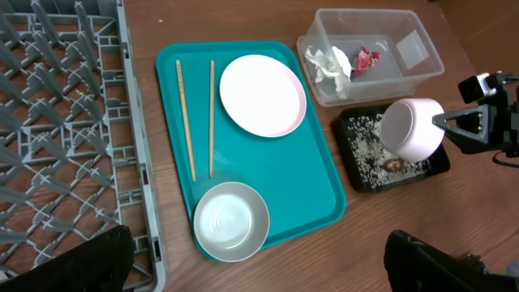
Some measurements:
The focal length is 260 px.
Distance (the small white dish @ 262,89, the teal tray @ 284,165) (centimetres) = 16.7
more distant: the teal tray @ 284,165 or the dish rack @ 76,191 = teal tray
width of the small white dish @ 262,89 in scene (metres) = 0.185
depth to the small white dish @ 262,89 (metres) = 0.555
